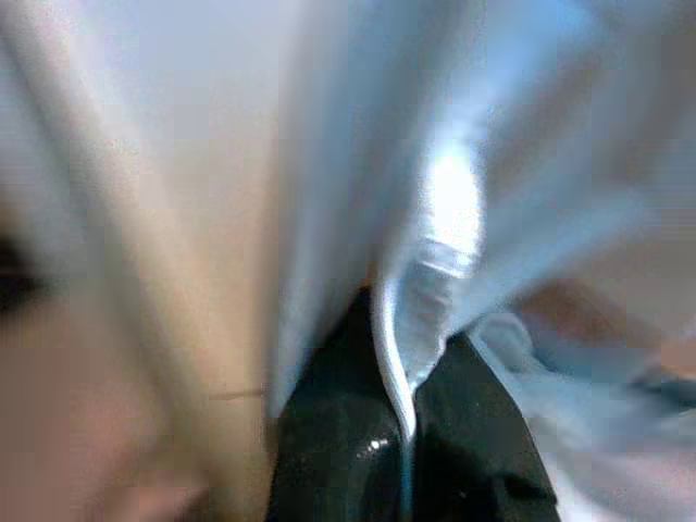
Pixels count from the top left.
<question>Where along the depth axis is pixel 497,411, counting from the camera? Report lengths in m.</question>
<answer>0.061 m</answer>
<question>Distance of pixel 388,386 from the lens? Report lengths in m.</question>
<answer>0.060 m</answer>
<question>How far away from the viewer does pixel 343,350 sit? Report lengths in m.</question>
<answer>0.066 m</answer>
